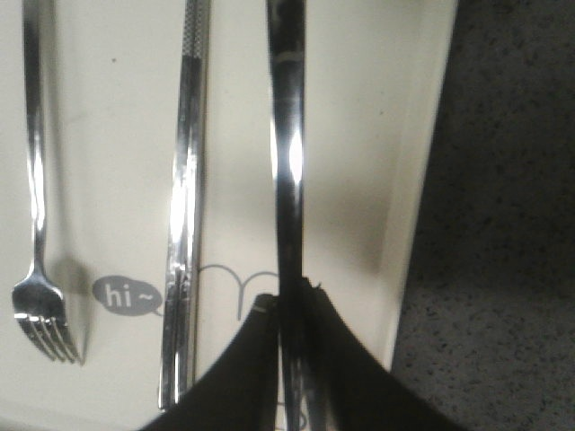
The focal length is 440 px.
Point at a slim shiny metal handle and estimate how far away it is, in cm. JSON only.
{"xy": [182, 267], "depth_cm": 18.6}
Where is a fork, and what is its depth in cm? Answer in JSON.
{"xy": [37, 300], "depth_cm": 18.4}
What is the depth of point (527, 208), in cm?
16.0
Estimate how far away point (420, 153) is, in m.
0.155
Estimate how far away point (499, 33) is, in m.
0.151
